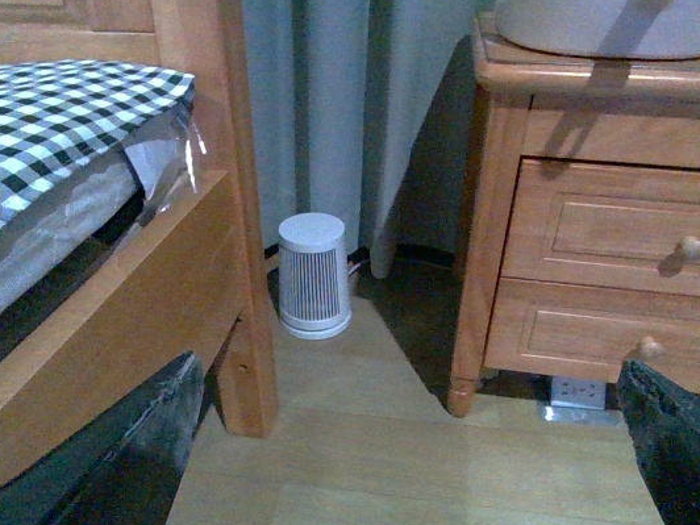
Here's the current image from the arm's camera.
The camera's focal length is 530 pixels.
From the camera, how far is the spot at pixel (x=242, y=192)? 20 inches
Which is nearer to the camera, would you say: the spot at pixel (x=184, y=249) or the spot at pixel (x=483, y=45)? the spot at pixel (x=184, y=249)
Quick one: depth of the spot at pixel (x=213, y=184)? 18 inches
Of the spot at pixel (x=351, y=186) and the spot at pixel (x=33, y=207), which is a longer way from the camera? the spot at pixel (x=351, y=186)
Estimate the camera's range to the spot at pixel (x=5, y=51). 18 inches
